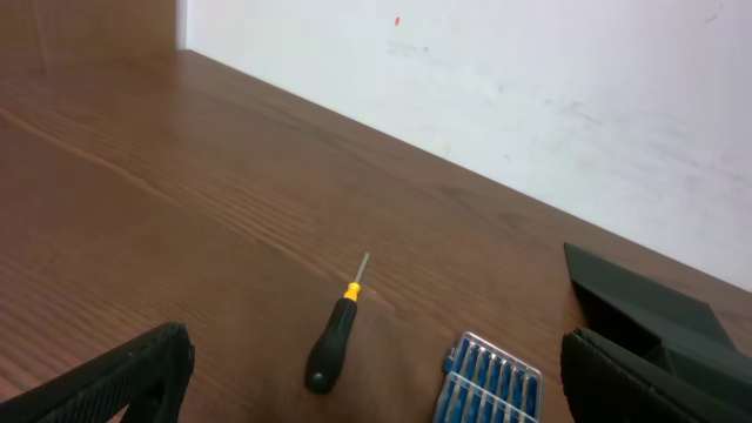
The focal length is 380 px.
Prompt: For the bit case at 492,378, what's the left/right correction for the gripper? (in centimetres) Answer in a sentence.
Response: Measured left/right from the fingertips, the bit case at 492,378 sits 8.7 cm right.

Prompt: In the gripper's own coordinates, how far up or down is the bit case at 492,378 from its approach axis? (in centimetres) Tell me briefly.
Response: Shift 16.8 cm down.

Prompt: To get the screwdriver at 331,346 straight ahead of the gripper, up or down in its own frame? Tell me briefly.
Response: Go down.

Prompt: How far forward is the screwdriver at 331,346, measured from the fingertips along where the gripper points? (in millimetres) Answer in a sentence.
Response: In the pointing direction, the distance still to close between the jaws and the screwdriver at 331,346 is 125 mm.

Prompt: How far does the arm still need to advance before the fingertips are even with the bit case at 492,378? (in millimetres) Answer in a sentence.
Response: Measured along the approach axis, the fingertips are short of the bit case at 492,378 by 133 mm.

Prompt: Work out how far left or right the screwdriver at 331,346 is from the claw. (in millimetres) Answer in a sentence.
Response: The arm's lateral step to align the jaws with the screwdriver at 331,346 is 32 mm left.

